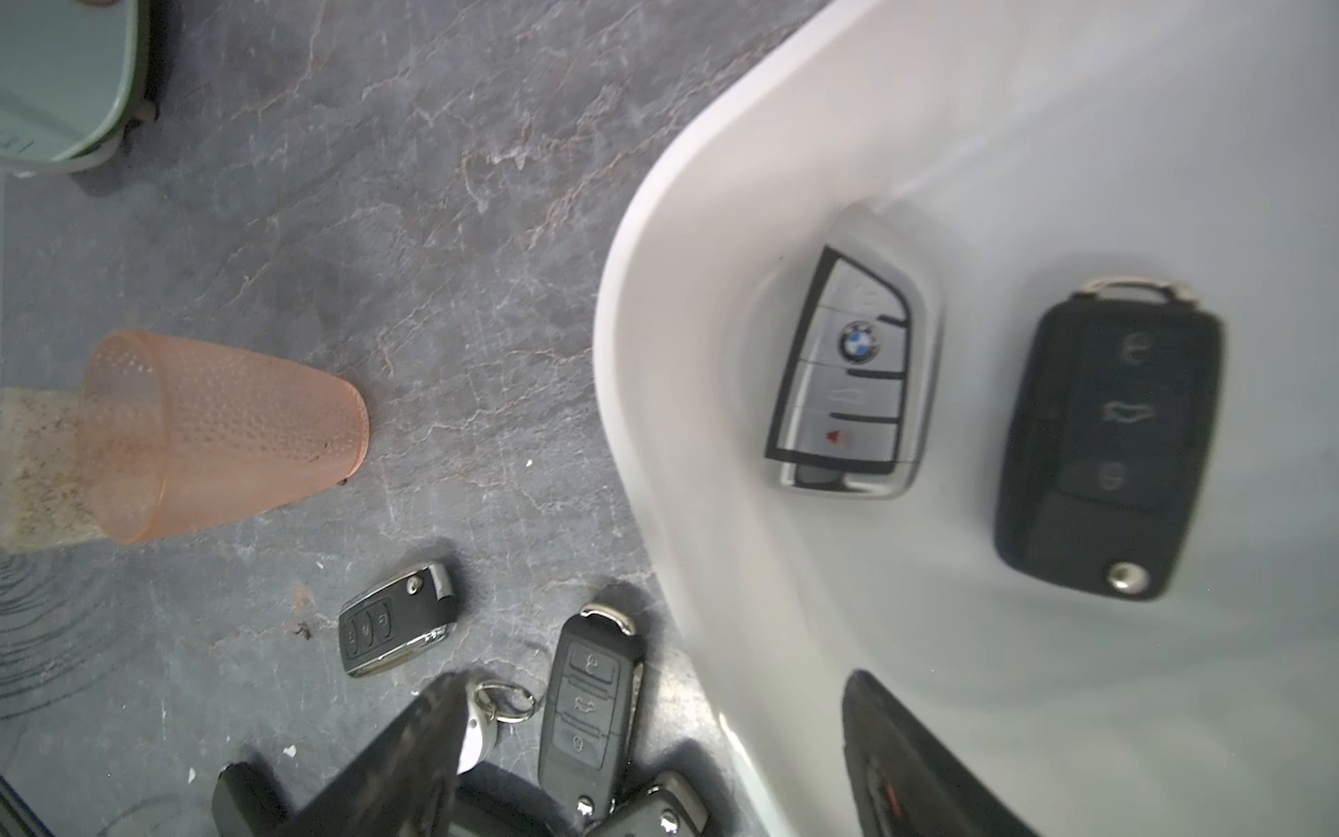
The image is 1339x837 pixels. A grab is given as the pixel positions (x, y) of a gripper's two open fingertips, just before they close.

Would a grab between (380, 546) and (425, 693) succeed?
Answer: Yes

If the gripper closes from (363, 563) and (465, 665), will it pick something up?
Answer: No

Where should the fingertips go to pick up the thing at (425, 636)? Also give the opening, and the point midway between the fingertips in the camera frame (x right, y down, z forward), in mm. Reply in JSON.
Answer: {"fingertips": [[389, 552], [429, 680]], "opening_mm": 57, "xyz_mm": [-114, 85, 215]}

